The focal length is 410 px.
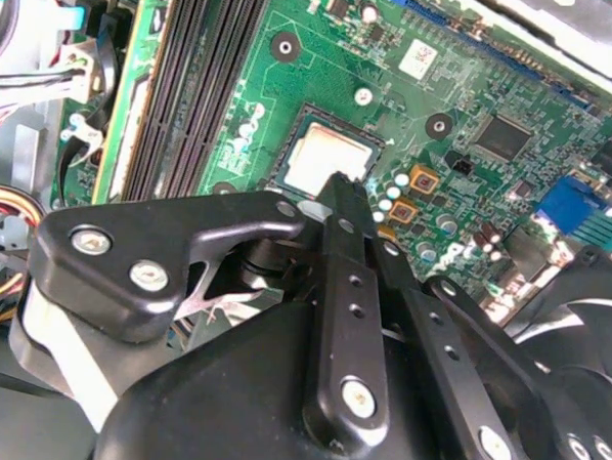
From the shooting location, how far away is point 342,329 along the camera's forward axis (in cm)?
7.6

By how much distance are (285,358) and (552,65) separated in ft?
0.347

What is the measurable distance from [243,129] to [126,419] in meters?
0.142

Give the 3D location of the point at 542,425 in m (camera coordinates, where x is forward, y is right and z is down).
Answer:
(0.086, 0.051, 0.042)

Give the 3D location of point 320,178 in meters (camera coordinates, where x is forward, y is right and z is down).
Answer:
(0.191, 0.007, -0.024)

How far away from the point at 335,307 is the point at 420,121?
12.7 cm

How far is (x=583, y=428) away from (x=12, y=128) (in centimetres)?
24.9

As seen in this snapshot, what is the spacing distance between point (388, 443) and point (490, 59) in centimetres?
15.8

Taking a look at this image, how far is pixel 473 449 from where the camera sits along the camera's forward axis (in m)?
0.063

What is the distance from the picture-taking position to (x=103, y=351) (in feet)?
0.218

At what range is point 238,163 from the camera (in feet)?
0.641

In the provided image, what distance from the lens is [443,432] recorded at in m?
0.070

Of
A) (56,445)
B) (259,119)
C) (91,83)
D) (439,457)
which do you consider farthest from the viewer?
(56,445)

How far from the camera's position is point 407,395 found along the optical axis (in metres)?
0.077

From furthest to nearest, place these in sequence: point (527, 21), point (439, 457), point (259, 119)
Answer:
point (259, 119) → point (527, 21) → point (439, 457)

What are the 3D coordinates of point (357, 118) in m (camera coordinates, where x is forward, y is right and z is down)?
(0.182, 0.023, -0.050)

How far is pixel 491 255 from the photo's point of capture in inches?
8.02

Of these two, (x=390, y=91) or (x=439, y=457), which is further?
(x=390, y=91)

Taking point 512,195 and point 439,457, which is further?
point 512,195

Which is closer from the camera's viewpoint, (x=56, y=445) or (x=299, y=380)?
(x=299, y=380)

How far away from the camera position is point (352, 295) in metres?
0.087

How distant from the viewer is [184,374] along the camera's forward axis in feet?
0.202

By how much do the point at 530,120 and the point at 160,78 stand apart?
16.3cm
